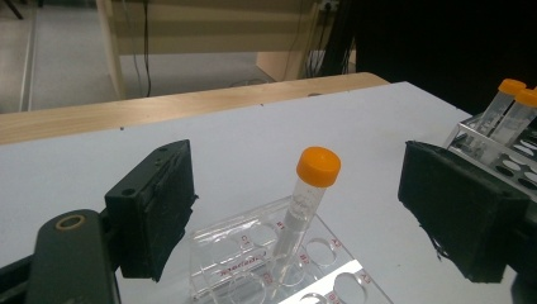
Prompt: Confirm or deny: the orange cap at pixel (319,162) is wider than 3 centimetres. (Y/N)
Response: N.

